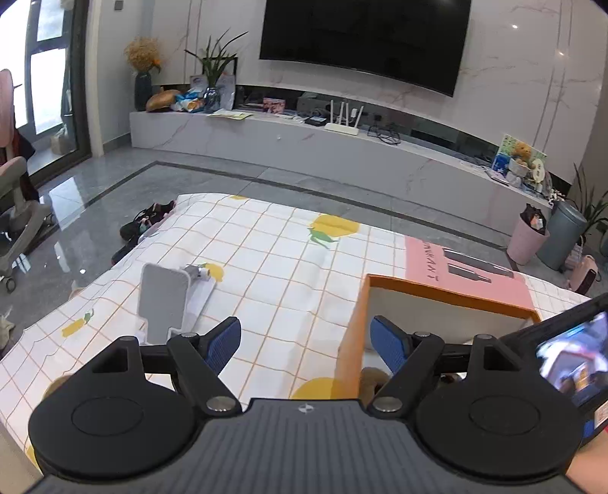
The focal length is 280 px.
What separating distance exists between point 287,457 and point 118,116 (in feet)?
8.560

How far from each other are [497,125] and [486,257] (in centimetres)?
90.4

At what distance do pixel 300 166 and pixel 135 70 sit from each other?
1563 millimetres

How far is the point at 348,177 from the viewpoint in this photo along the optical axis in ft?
5.470

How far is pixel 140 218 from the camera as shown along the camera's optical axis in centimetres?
102.1

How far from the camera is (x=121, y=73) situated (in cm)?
159.3

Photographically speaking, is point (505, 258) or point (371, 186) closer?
point (505, 258)

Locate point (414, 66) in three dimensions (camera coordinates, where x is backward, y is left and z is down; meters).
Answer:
(-1.303, -0.638, -1.088)

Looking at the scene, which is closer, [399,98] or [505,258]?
[505,258]

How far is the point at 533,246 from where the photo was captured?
1.182m

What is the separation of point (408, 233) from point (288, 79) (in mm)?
1246

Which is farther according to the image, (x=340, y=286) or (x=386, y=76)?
(x=386, y=76)

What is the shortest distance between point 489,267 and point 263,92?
5.973 feet

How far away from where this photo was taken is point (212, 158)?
70.96 inches

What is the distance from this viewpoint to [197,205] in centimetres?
53.3

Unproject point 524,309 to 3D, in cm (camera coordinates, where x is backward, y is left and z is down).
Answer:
(-24.6, -24.7, 6.3)

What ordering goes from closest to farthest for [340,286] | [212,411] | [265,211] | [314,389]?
[212,411], [314,389], [340,286], [265,211]

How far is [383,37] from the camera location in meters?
1.246

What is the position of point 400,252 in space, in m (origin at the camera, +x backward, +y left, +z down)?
(-0.486, -0.170, -0.002)

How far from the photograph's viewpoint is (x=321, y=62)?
1.443 metres

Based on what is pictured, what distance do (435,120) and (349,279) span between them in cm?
162.3

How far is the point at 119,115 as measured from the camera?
179.2cm

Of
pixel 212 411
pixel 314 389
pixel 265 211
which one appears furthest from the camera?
pixel 265 211
